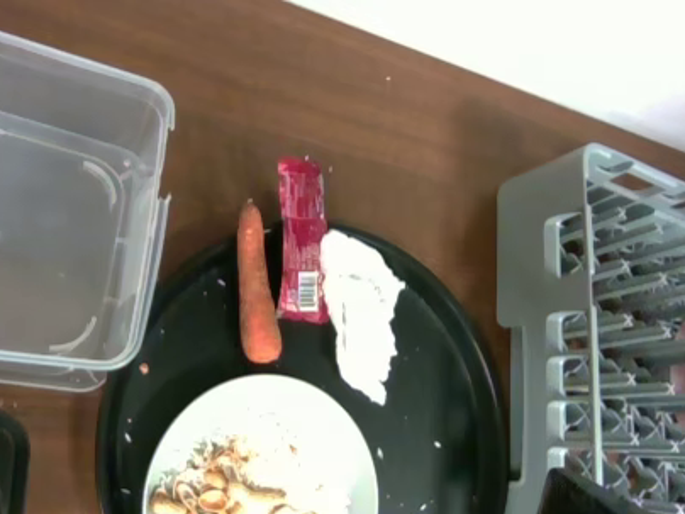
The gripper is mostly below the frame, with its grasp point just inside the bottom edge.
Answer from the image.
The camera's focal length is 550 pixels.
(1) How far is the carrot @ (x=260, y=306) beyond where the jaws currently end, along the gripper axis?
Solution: Approximately 31.2 cm.
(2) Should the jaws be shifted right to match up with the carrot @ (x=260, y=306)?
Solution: no
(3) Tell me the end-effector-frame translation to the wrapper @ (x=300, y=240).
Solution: Move 2.0 cm to the right, 7.6 cm down and 35.6 cm forward.
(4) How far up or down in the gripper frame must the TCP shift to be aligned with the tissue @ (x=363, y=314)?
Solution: The up/down offset of the tissue @ (x=363, y=314) from the tool axis, in the gripper frame, is 14.3 cm down.
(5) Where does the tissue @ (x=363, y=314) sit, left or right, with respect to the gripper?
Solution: Right, that's it.
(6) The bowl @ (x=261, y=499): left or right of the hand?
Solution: The answer is left.
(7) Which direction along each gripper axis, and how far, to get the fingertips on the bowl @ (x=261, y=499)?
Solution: The hand-frame displacement from the fingertips to the bowl @ (x=261, y=499) is 1.0 cm to the left, 23.3 cm down and 23.1 cm forward.
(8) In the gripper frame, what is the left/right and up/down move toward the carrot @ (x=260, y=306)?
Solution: In the gripper frame, pointing the fingers straight at the carrot @ (x=260, y=306) calls for a shift of 1.2 cm to the left and 11.5 cm down.
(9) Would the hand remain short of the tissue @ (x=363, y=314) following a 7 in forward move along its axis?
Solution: yes
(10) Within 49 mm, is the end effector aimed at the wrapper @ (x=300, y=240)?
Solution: no
